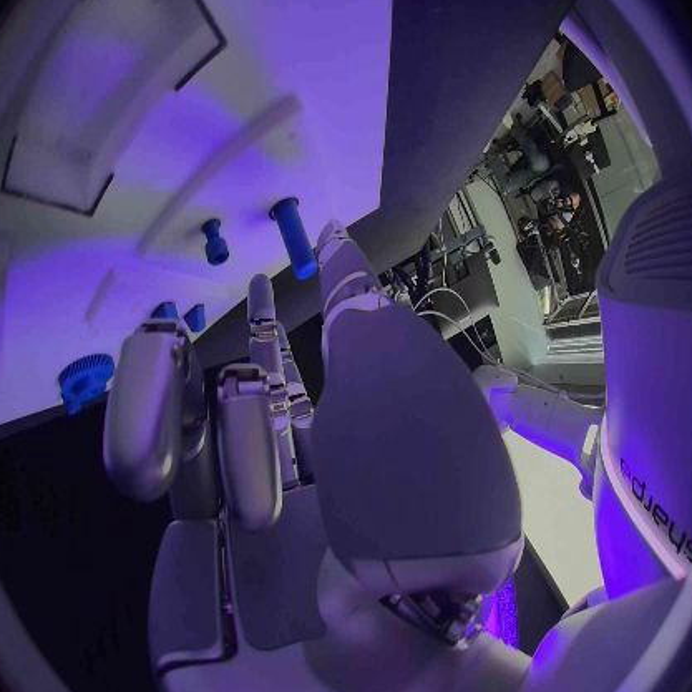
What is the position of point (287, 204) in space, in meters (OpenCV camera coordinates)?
(-0.037, -0.073, 0.131)

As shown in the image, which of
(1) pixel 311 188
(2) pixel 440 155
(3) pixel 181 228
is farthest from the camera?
(2) pixel 440 155

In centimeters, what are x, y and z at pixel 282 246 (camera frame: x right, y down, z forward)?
(-5.5, -7.1, 18.6)

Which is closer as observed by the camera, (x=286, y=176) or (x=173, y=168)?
(x=173, y=168)

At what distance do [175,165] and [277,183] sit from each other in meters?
0.058

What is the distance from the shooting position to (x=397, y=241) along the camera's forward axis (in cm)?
41.1

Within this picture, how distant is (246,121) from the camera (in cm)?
7.3

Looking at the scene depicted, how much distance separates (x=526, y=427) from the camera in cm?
36.2

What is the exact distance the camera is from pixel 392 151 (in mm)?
156

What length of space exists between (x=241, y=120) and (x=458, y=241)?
151.5 centimetres

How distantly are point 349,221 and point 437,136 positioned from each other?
11.1cm

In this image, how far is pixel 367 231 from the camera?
29.4 centimetres

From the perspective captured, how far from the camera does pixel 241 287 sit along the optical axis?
0.701 ft

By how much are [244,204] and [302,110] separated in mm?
56

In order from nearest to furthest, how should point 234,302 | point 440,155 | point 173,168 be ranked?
point 173,168 → point 440,155 → point 234,302

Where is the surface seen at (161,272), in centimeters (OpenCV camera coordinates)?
(-12.0, -3.9, 11.4)

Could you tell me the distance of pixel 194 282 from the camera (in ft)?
0.492

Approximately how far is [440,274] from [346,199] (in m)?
1.361

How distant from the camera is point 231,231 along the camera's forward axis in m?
0.127

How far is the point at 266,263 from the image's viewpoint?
197mm

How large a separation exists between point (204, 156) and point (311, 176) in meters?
0.068

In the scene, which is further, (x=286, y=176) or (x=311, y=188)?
(x=311, y=188)

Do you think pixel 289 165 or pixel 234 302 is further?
pixel 234 302
